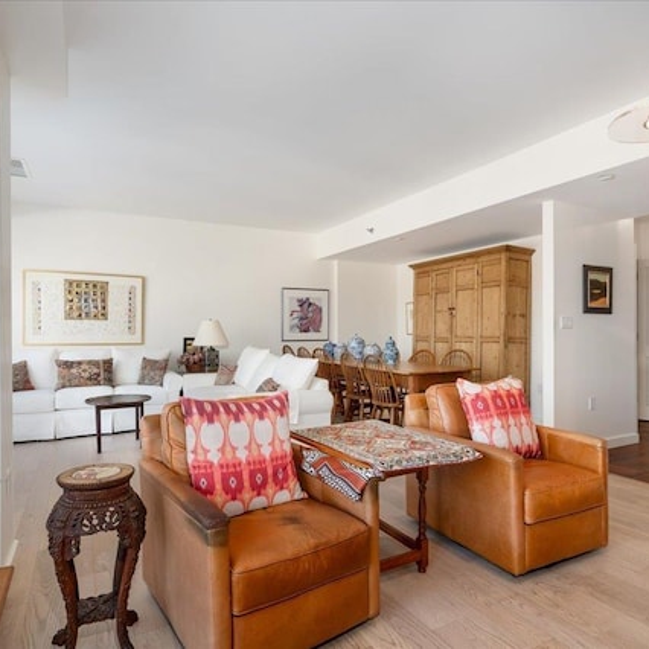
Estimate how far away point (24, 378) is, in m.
5.033
